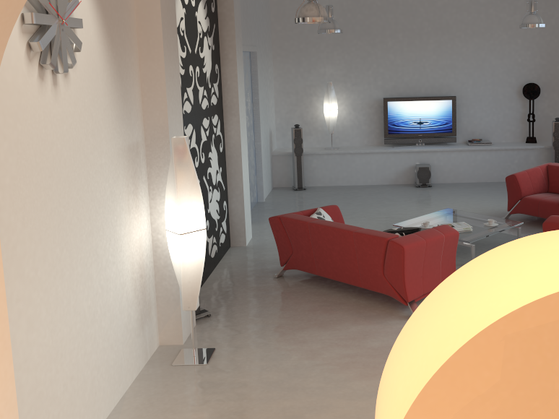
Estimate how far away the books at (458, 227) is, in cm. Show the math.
Edges: (448, 224), (472, 230)
Actual size ≈ 29.7 cm
Apparent size = √((472 - 448)² + (230 - 224)²) = 25 px
Focal length ≈ 640 px
Depth = focal length · actual size / apparent size = 640 · 29.7 / 25 = 760.3 cm
